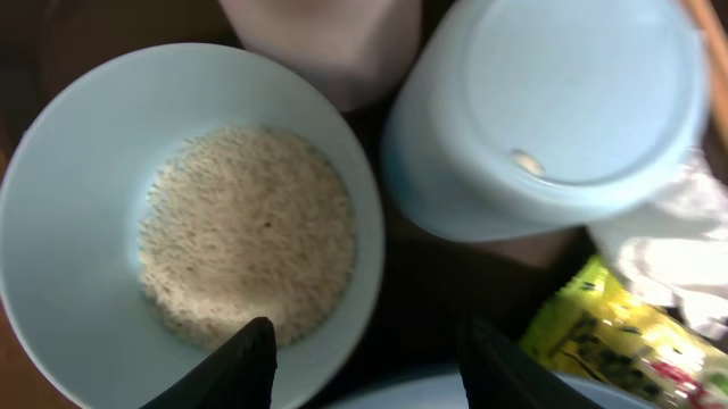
Query: is the robot's hand on the left or right of the light-blue cup at (546, 103) in this shot? Return JSON.
Result: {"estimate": "left"}
Query: With respect to the light-blue cup at (546, 103), where is the foil wrapper at (603, 330) in depth from the camera: closer or farther? Return JSON.
Result: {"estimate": "farther"}
Query: The pale bowl at (68, 170) is fixed in place; which horizontal direction should the light-blue cup at (546, 103) be shifted to reach it? Return JSON.
Result: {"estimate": "left"}
Query: Which sideways move, left or right, lines the gripper up with the foil wrapper at (603, 330)? Return JSON.
Result: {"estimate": "right"}
